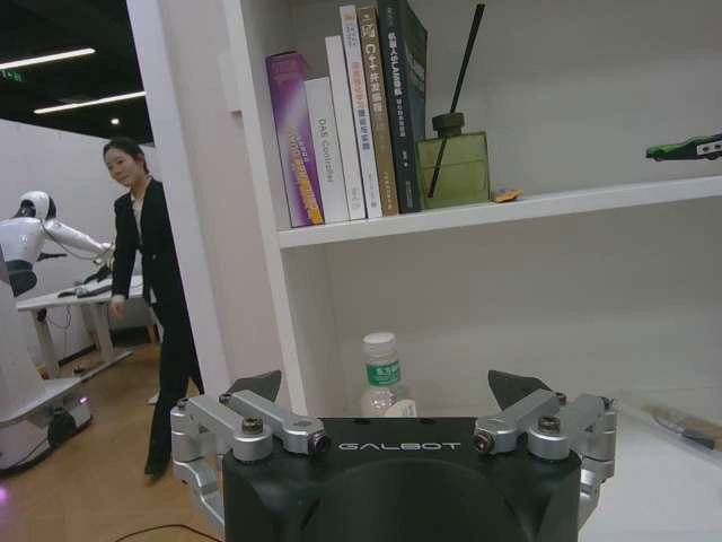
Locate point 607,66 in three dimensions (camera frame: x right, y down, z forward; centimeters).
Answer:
(35.8, -30.8, 64.2)

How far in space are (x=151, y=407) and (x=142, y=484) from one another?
90.2cm

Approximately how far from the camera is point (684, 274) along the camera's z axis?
0.682 meters

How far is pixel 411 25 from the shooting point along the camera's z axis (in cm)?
55.6

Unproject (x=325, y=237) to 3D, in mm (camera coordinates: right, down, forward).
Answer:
(-40, -44, 491)

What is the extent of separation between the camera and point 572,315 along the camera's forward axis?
0.712 m

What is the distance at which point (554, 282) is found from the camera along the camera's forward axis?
2.317 feet

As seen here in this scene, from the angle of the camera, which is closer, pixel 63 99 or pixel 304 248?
pixel 304 248

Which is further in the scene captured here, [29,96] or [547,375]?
[29,96]

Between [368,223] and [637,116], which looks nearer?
[368,223]

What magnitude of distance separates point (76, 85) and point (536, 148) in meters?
6.722

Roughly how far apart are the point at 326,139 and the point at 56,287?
13.515 feet

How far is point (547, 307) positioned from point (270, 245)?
465 millimetres

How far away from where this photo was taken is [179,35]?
71.1 cm

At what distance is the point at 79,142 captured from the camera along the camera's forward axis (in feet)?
14.387

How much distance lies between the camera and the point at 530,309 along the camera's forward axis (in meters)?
0.719

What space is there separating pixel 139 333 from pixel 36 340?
1.032 metres

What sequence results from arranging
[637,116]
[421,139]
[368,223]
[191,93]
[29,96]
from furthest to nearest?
[29,96] → [191,93] → [637,116] → [421,139] → [368,223]

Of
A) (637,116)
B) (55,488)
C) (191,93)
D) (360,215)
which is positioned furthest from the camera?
(55,488)

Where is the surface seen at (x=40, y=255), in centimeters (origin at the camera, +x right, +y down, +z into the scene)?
(-204.0, -13.7, 279.5)

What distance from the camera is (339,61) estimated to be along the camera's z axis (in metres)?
0.505

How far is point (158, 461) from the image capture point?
2.038 meters

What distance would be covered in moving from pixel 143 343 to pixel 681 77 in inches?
179.64
